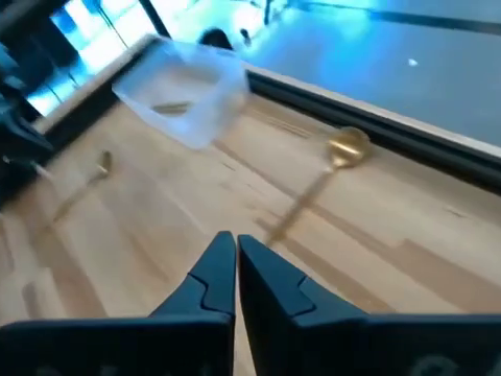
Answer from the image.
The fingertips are 195mm off the table.
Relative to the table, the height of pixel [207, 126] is 25mm.
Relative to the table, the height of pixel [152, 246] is 0mm.
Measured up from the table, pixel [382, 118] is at 16mm.
